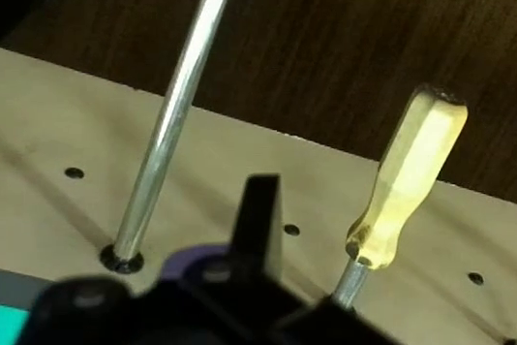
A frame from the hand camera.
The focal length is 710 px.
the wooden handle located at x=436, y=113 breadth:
3 cm.
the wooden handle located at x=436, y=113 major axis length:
12 cm.
